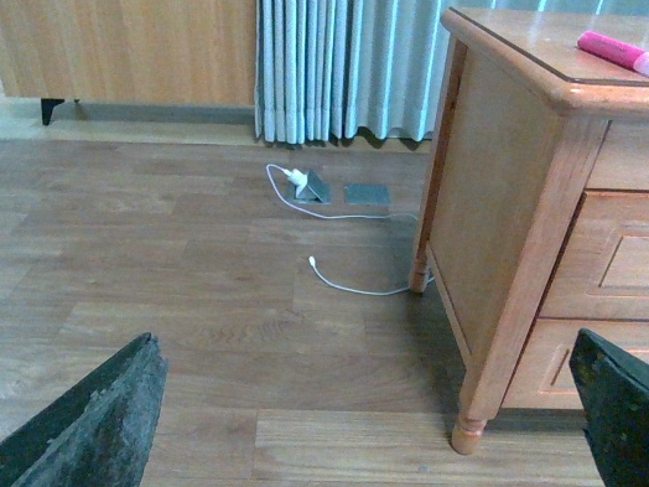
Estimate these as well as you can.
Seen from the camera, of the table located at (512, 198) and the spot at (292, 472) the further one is the spot at (292, 472).
